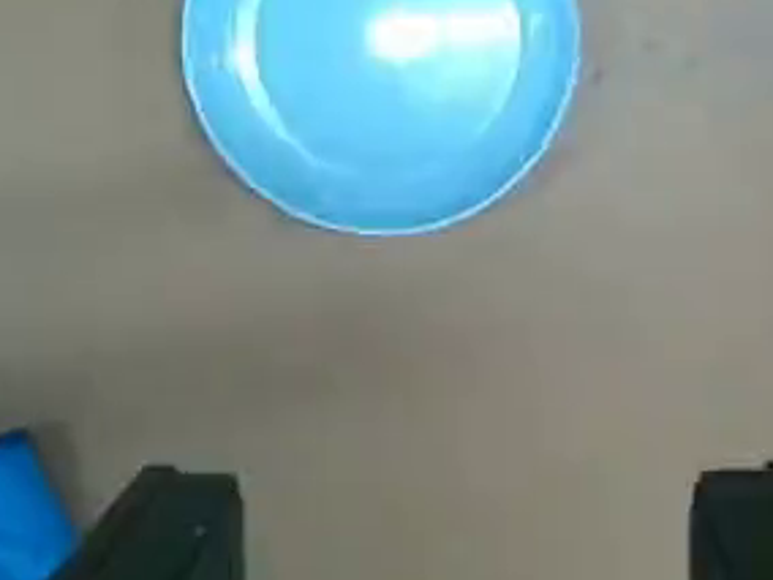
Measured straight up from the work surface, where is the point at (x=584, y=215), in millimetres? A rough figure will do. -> 0 mm.
